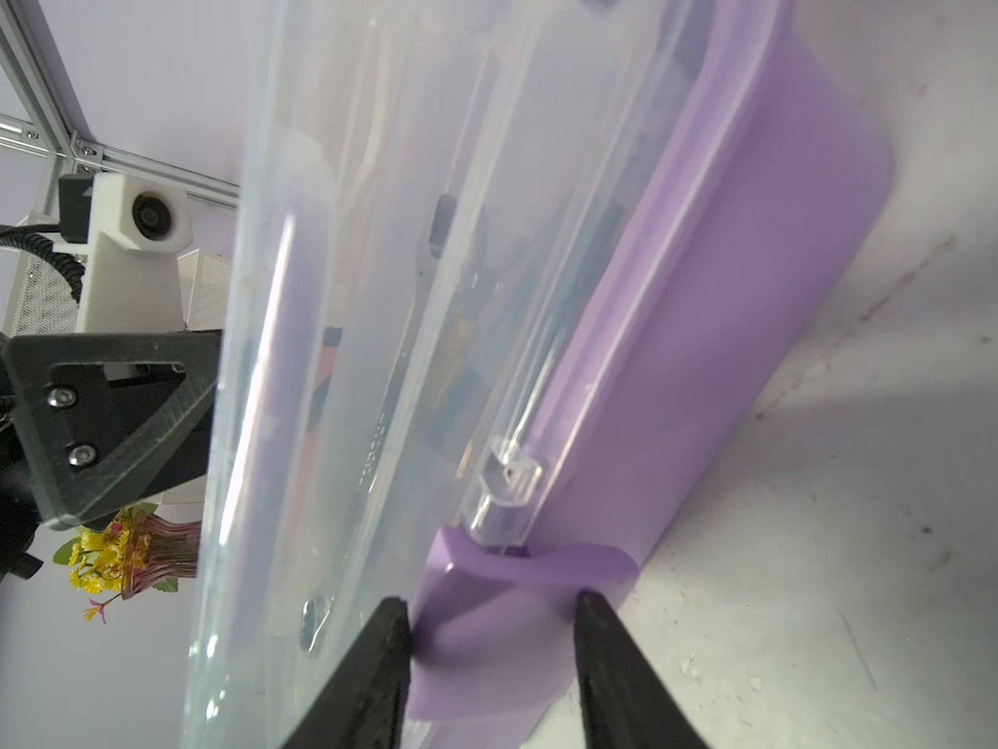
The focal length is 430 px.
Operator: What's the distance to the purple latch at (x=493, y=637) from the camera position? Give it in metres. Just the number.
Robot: 0.091
